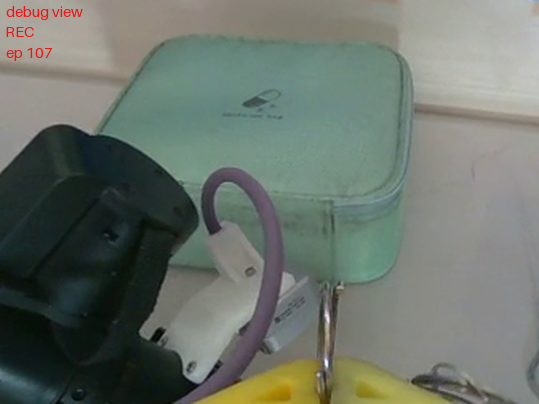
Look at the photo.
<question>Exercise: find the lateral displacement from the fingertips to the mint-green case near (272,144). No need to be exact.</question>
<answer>left 4 cm</answer>
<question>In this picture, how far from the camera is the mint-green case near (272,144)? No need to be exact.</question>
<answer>50 cm</answer>
